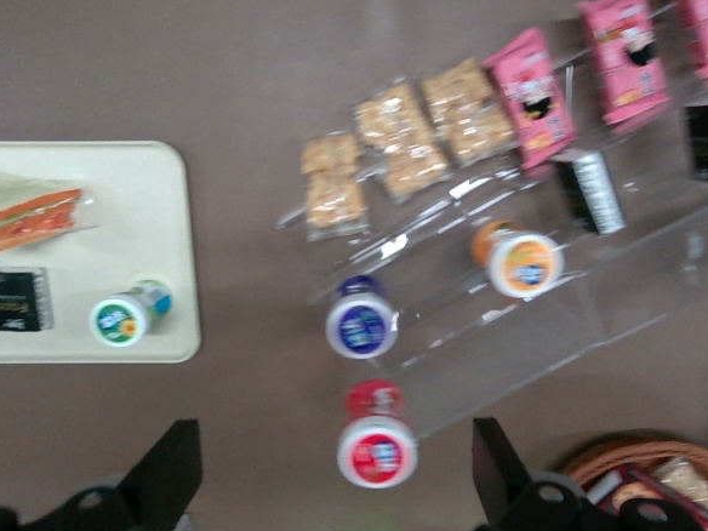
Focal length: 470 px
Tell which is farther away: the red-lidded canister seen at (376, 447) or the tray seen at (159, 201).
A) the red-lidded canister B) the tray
B) the tray

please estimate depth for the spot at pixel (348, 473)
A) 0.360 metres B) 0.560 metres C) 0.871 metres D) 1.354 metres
A) 0.360 metres

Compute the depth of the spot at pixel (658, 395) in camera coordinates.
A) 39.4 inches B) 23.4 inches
B) 23.4 inches

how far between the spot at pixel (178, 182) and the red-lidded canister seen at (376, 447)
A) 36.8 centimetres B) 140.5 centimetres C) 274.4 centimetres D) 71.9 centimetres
A) 36.8 centimetres

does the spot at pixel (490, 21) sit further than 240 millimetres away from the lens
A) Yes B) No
A) Yes

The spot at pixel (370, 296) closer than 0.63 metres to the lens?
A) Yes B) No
A) Yes

